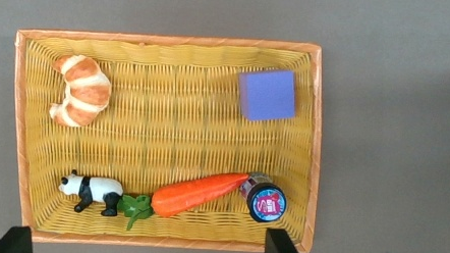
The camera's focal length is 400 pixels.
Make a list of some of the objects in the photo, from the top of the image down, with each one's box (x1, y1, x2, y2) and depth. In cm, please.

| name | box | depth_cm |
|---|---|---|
| yellow wicker basket | [15, 30, 321, 253] | 57.3 |
| croissant | [49, 55, 111, 127] | 52.0 |
| purple block | [239, 70, 295, 120] | 50.7 |
| panda figurine | [59, 169, 123, 216] | 55.3 |
| orange carrot | [152, 173, 249, 217] | 55.5 |

